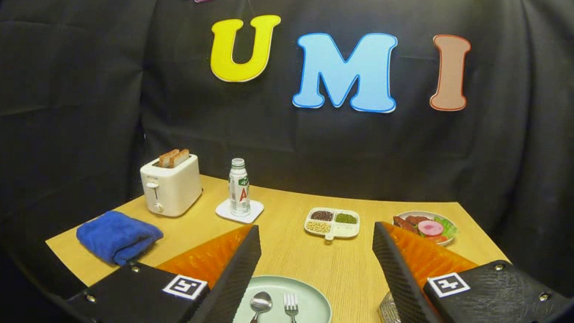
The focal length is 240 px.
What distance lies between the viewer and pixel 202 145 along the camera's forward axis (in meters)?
0.661

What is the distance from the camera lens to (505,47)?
335 mm

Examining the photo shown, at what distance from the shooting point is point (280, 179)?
24.12 inches

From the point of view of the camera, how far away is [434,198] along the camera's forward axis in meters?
0.505

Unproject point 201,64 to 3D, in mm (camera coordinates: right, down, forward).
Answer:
(-251, -302, 600)

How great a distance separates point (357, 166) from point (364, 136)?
81 millimetres

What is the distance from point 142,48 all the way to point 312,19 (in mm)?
604

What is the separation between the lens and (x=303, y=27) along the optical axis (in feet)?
1.611

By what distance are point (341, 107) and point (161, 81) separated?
56.9 cm

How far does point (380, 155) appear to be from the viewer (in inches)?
20.61

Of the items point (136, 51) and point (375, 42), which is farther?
point (136, 51)

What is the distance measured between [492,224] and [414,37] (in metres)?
0.608

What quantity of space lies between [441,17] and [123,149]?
1.029 metres

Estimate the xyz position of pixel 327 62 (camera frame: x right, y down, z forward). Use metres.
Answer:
(0.087, -0.254, 0.495)

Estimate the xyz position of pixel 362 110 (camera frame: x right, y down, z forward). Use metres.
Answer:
(0.166, -0.128, 0.502)

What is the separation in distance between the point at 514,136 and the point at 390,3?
0.491m

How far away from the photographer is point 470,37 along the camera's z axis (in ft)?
1.204

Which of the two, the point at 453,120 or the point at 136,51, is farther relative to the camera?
the point at 136,51

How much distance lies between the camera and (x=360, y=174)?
0.546 metres

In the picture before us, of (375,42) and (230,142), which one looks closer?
(375,42)

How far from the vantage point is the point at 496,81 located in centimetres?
37.4
